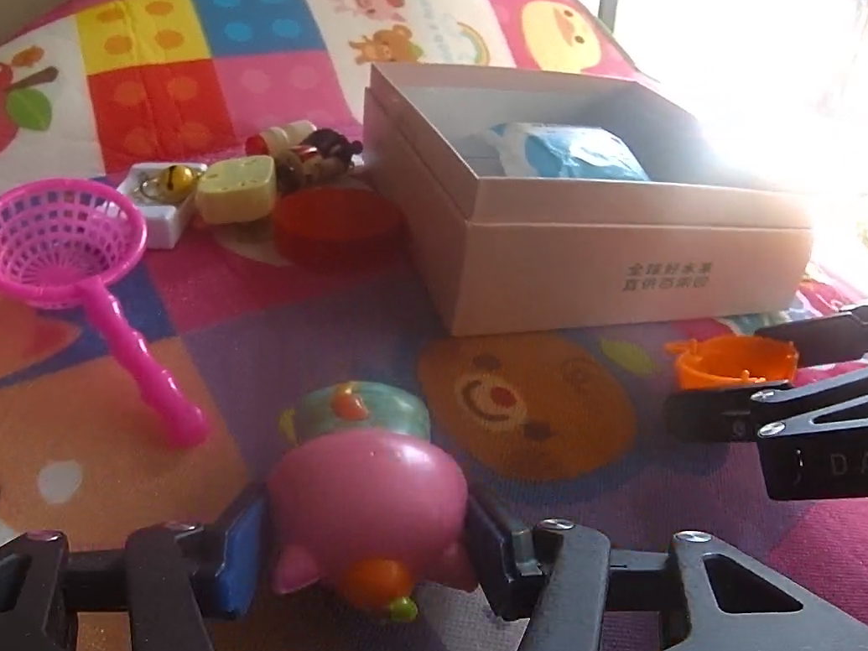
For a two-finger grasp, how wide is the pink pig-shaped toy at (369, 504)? 3.9 centimeters
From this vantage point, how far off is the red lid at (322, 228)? 29.2 centimeters
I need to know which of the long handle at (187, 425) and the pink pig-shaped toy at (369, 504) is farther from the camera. the long handle
